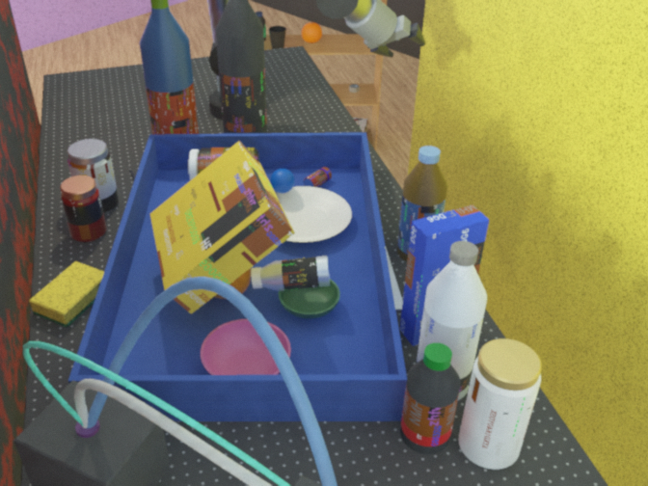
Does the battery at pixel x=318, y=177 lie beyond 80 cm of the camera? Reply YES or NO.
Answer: YES.
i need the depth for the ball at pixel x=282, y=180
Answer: Close to 121.6 cm.
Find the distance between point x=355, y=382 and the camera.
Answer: Roughly 84.3 cm from the viewpoint.
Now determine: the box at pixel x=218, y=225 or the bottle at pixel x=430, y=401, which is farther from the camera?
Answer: The more distant is the box.
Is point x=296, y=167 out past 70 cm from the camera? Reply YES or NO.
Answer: YES.
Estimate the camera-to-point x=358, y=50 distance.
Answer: The camera is 277.7 cm from point x=358, y=50.
